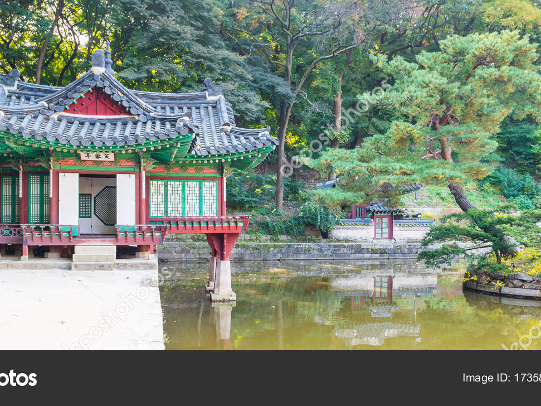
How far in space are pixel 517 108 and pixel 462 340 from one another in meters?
7.51

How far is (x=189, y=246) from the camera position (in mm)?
21447

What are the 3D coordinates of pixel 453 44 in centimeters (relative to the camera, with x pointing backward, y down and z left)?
(-1321, -438, -509)

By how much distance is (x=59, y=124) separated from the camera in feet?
33.5

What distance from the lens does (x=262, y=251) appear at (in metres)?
22.2

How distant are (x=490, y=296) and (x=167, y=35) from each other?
1775 cm

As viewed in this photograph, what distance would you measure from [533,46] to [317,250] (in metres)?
12.9

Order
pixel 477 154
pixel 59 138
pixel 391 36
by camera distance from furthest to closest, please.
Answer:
pixel 391 36
pixel 477 154
pixel 59 138

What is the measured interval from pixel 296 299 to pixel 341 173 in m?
3.83

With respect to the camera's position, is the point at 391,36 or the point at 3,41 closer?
the point at 3,41

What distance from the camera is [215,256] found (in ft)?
39.3

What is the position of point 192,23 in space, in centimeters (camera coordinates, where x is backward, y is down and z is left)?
(-2437, -898, 389)

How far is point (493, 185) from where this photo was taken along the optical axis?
110ft

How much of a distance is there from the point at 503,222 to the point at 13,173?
41.6ft

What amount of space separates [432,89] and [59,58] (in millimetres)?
25025

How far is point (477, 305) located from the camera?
12.0m

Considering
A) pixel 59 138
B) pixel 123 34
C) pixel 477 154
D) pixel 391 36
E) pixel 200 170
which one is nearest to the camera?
pixel 59 138

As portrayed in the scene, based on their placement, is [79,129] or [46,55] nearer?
[79,129]

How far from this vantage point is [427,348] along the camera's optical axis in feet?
27.0

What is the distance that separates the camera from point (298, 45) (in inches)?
1187

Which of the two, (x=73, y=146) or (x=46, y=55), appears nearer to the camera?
(x=73, y=146)

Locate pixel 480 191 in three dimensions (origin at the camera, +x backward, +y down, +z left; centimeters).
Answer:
(-3294, -82, -1458)

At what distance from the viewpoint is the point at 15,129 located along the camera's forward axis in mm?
9132
